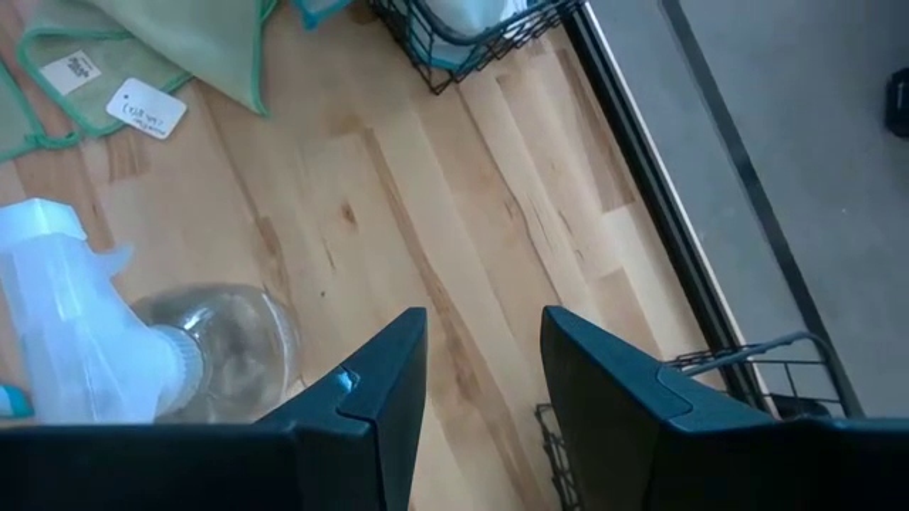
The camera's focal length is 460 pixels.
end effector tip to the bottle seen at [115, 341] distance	11 centimetres
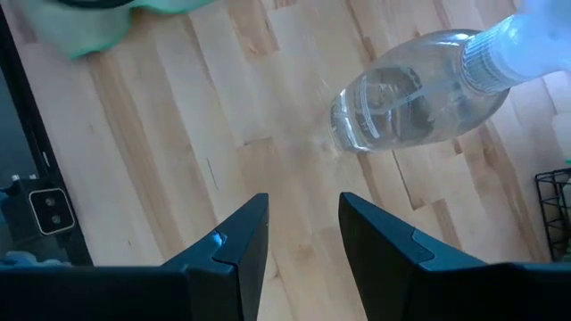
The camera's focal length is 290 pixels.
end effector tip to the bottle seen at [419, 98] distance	12 centimetres
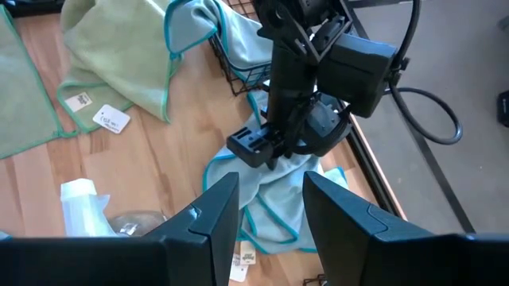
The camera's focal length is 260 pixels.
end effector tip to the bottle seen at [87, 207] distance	12 centimetres
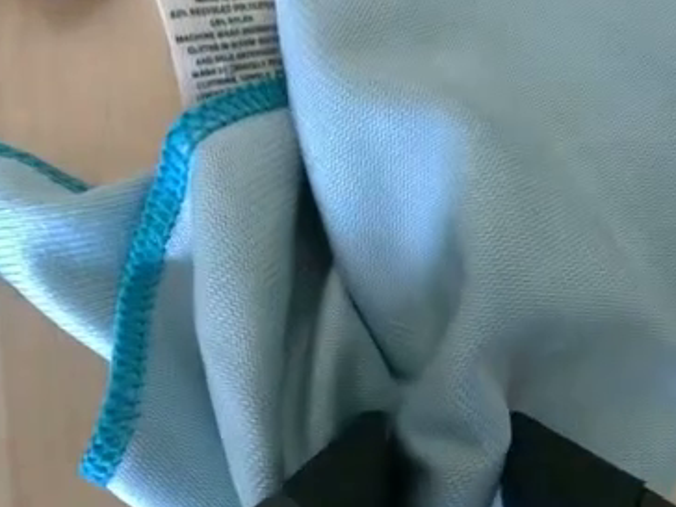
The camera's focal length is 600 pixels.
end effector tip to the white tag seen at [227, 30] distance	8 centimetres
